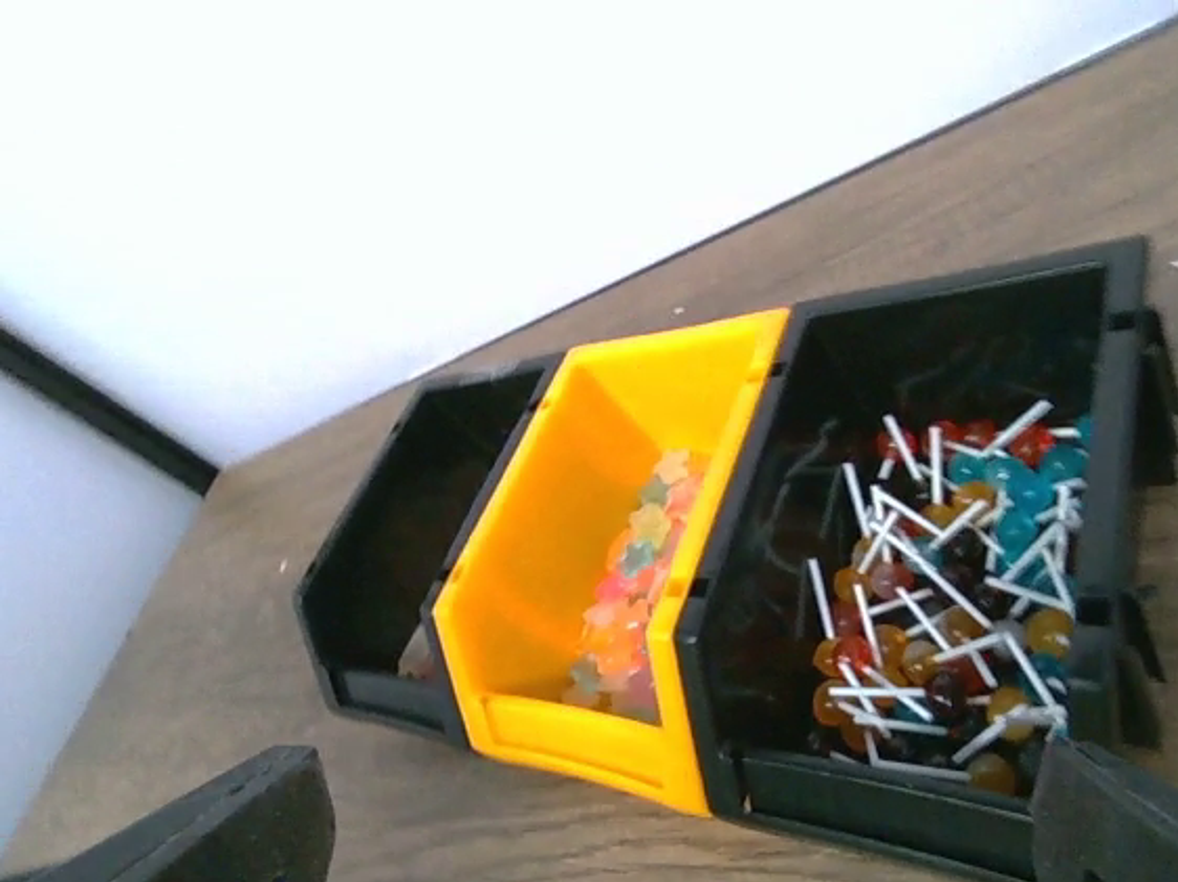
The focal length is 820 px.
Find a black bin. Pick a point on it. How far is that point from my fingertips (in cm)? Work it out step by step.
Where the fingertips would meet: pixel (680, 797), depth ~ 9.5 cm
Black bin: pixel (369, 585), depth ~ 43.3 cm
Ahead = object depth - fingertip depth = 43.3 - 9.5 = 33.8 cm
Right of the fingertips ~ -15.9 cm
Down from the fingertips ~ 1.0 cm
Straight-line distance = sqrt(ahead**2 + right**2 + down**2) = sqrt(33.8**2 + (-15.9)**2 + 1.0**2) = 37.4 cm
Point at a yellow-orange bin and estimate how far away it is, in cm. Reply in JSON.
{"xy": [625, 399], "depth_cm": 38.7}
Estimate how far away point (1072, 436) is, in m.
0.289
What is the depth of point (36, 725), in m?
0.689
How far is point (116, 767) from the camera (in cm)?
57.6
